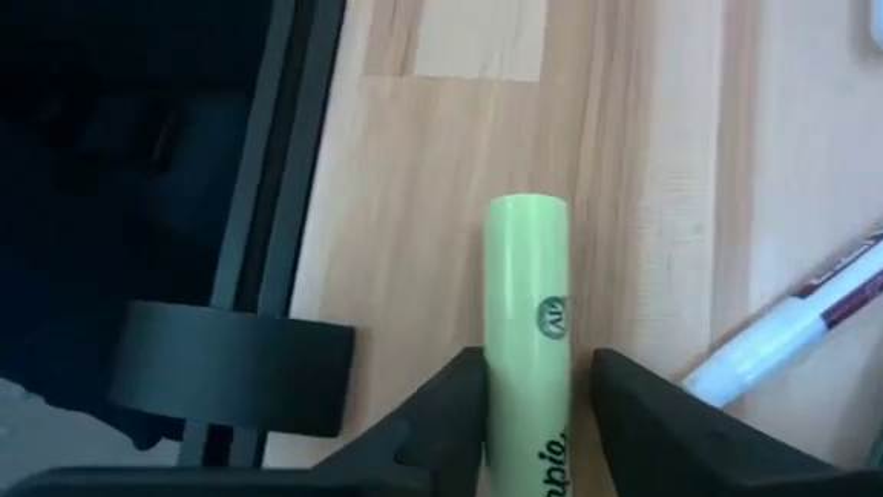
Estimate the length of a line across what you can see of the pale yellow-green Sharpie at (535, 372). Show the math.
Physical size ≈ 1.4 cm
Edges: (488, 373), (571, 372)
Size in pixels = √((571 - 488)² + (373 - 372)²) = 83 px
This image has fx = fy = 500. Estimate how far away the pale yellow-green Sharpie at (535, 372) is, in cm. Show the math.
Distance from the camera = focal length · physical size / size in pixels = 500 · 1.4 / 83 = 8.4 cm
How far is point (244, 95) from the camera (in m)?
0.116
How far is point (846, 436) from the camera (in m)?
0.092
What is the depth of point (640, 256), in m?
0.101
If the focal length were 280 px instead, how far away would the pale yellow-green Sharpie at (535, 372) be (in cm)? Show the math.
Distance from the camera = focal length · physical size / size in pixels = 280 · 1.4 / 83 = 4.7 cm
